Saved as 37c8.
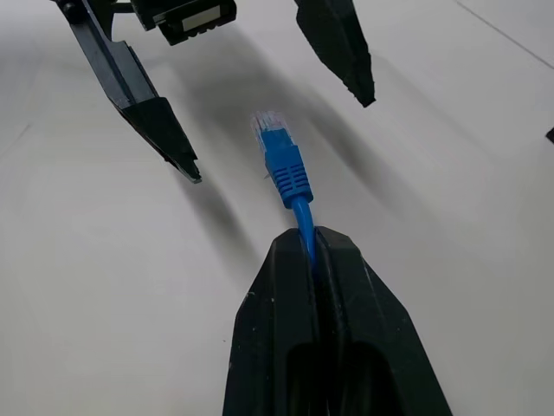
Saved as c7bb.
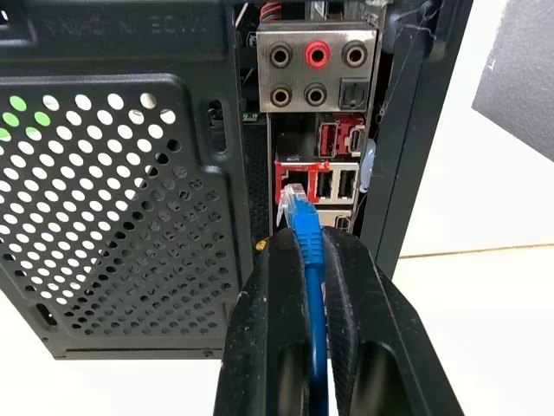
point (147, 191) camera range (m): 0.137
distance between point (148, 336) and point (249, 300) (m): 0.158
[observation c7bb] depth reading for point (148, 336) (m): 0.199
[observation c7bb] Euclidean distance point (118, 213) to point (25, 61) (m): 0.062
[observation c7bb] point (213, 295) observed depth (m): 0.180
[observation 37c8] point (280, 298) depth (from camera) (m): 0.065
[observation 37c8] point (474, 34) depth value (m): 0.262
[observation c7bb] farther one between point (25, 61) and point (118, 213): point (118, 213)
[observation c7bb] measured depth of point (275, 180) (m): 0.142
